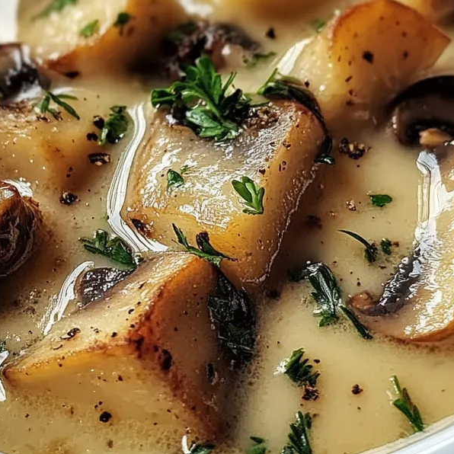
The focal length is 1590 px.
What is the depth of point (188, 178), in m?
0.232
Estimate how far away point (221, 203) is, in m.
0.227
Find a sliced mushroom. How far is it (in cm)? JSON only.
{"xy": [451, 250], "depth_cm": 22.6}
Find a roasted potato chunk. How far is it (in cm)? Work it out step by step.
Location: (139, 353)
Endpoints: (8, 383), (217, 337)
Size in the image = sqrt((217 - 8)^2 + (383 - 337)^2) = 214 px
Actual size ≈ 2.9 cm
Depth = focal length * actual size / size in the image = 1590 * 2.9 / 214 = 21.5 cm
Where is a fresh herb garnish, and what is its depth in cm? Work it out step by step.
Location: (205, 102)
Endpoints: (154, 88), (243, 120)
Size in the image = sqrt((243 - 154)^2 + (120 - 88)^2) = 95 px
Actual size ≈ 1.4 cm
Depth = focal length * actual size / size in the image = 1590 * 1.4 / 95 = 23.4 cm
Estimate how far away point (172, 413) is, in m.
0.213
